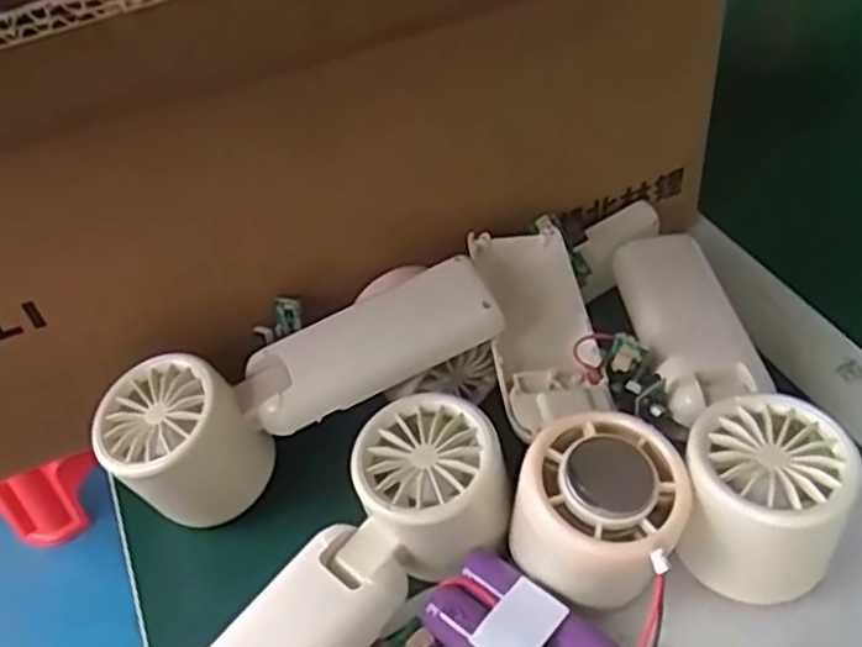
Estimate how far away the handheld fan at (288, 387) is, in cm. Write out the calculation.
Endpoints: (132, 491), (467, 257)
Actual size ≈ 16.8 cm
Size in the image = √((467 − 132)² + (491 − 257)²) = 409 px
Focal length ≈ 820 px
Distance from the camera = focal length × actual size / size in the image = 820 × 16.8 / 409 = 33.7 cm
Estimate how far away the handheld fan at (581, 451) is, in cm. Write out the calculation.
Endpoints: (557, 233), (607, 609)
Actual size ≈ 15.1 cm
Size in the image = √((607 − 557)² + (609 − 233)²) = 379 px
Distance from the camera = focal length × actual size / size in the image = 820 × 15.1 / 379 = 32.7 cm
